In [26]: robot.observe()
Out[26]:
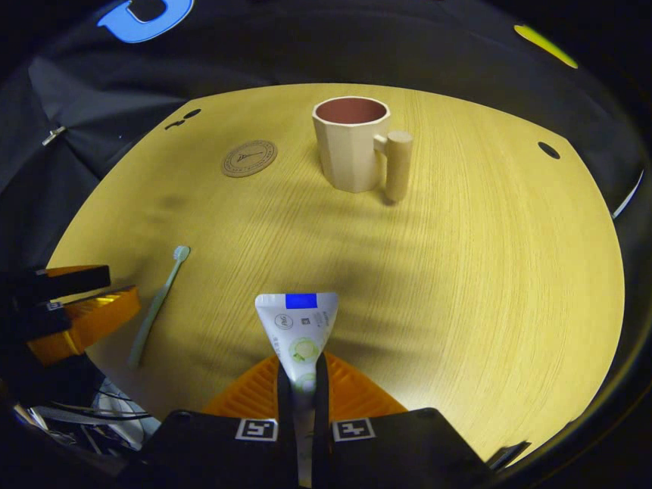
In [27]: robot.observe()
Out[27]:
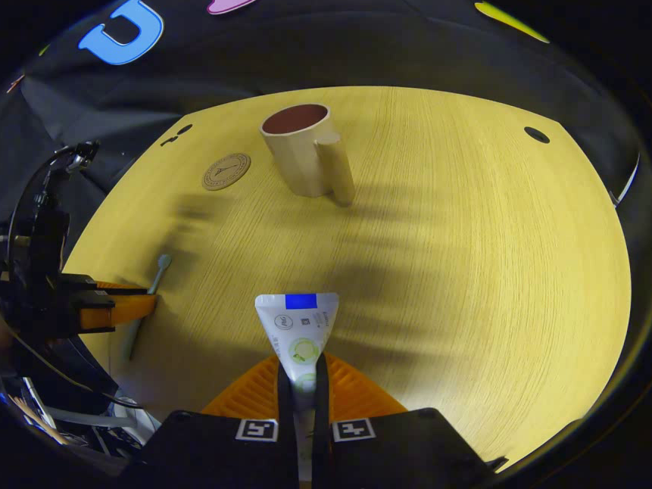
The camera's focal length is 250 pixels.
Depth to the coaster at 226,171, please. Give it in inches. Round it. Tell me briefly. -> Looks like 14 inches.
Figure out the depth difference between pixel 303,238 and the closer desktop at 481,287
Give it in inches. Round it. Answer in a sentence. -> Pixel 303,238 is farther by 3 inches.
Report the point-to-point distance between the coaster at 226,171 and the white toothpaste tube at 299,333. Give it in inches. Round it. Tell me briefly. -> Around 13 inches.
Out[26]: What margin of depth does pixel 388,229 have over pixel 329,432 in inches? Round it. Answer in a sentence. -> Pixel 388,229 is 7 inches farther back.
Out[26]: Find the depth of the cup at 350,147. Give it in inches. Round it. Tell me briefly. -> Maybe 8 inches.
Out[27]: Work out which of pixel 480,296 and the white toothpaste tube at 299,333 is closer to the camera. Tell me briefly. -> Should be the white toothpaste tube at 299,333.
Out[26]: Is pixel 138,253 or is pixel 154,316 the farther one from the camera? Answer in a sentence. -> Pixel 138,253 lies farther out.
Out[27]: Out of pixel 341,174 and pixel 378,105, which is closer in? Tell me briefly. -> Going with pixel 341,174.
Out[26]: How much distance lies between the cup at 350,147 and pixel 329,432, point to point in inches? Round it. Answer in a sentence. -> That's roughly 9 inches.
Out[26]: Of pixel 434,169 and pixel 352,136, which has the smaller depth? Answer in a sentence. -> Pixel 352,136 is closer to the camera.
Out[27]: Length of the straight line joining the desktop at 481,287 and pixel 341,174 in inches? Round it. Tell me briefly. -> approx 7 inches
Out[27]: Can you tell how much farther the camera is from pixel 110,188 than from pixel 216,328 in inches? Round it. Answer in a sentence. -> I'd say 20 inches.
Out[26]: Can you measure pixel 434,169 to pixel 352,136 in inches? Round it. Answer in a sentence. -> I'd say 6 inches.
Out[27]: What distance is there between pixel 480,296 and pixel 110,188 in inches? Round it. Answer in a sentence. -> They're about 50 inches apart.
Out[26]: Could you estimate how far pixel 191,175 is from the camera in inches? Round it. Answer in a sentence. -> Pixel 191,175 sits about 13 inches away.
